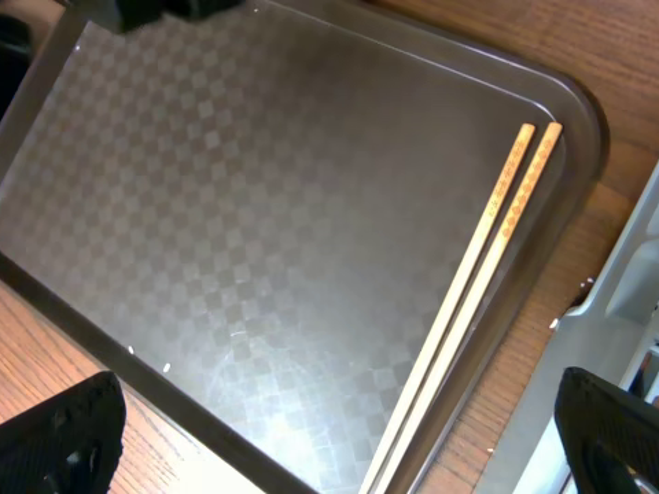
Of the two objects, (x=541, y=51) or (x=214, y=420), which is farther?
(x=214, y=420)

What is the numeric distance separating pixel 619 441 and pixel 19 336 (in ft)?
1.33

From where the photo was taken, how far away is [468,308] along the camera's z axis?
0.26 meters

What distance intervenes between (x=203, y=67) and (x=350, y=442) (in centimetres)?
28.1

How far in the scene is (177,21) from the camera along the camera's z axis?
34.2cm

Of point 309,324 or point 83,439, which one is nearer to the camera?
point 83,439

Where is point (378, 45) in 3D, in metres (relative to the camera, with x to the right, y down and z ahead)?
(0.033, -0.134, 0.295)

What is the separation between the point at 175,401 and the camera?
302 millimetres

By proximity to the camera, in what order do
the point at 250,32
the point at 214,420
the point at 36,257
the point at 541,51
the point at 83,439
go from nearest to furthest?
the point at 83,439
the point at 541,51
the point at 214,420
the point at 250,32
the point at 36,257

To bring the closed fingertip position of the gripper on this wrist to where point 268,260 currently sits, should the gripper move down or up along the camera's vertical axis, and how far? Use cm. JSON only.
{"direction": "up", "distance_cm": 2.6}

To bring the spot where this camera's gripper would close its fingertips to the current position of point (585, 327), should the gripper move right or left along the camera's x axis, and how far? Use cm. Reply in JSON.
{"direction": "right", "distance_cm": 12.0}

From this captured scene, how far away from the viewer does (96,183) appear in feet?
1.13

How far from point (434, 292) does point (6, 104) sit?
0.38m

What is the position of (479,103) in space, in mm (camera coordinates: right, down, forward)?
(93, -88, 273)

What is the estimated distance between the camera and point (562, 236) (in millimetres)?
254

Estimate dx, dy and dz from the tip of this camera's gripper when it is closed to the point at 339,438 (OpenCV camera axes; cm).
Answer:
(0.7, 8.2, 17.7)

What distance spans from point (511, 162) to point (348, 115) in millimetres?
107

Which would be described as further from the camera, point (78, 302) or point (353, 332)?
point (78, 302)

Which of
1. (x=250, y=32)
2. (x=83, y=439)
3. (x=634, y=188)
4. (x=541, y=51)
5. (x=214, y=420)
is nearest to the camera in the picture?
(x=83, y=439)

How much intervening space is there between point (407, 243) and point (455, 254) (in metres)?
0.03

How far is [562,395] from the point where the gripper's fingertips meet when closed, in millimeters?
50

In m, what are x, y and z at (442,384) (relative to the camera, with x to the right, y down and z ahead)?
(0.066, 0.080, 0.258)

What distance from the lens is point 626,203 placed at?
247mm

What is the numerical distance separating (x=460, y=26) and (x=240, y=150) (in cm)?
16.7

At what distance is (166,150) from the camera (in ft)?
1.08

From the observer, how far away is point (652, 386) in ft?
0.72

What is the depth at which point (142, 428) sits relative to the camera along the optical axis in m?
0.31
